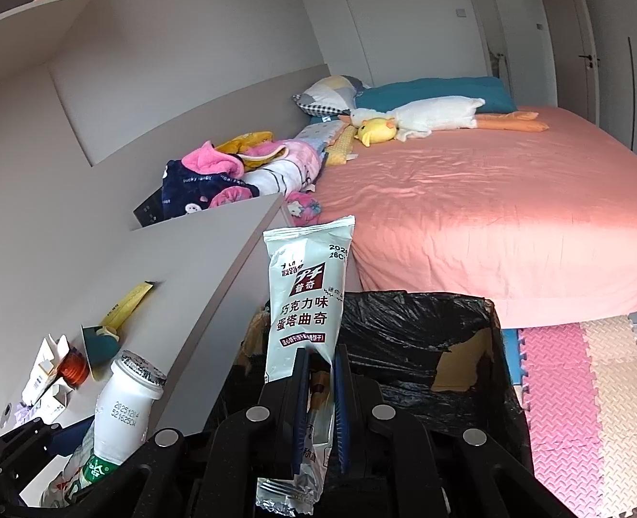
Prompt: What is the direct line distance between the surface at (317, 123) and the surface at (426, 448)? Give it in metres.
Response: 2.023 m

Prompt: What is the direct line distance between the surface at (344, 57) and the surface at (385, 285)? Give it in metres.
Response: 2.511 m

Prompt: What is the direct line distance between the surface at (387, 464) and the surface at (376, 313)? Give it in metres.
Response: 0.319 m

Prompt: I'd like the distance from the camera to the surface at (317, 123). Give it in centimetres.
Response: 184.0 cm

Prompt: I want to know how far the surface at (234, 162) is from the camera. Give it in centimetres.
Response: 73.4 cm

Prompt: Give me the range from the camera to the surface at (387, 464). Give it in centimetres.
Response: 6.1 cm

